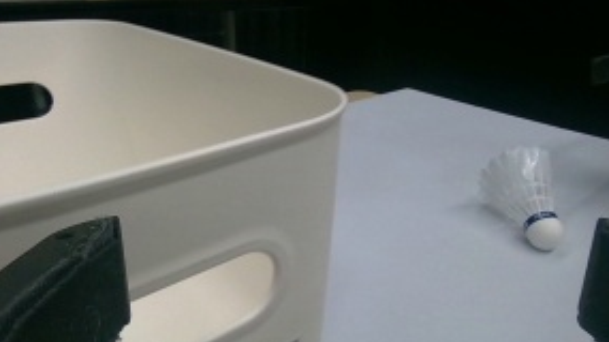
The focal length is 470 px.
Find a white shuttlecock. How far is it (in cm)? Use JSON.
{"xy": [513, 182], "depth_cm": 36.8}
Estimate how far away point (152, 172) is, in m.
0.105
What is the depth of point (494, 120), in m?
0.622
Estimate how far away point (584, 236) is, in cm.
37.1
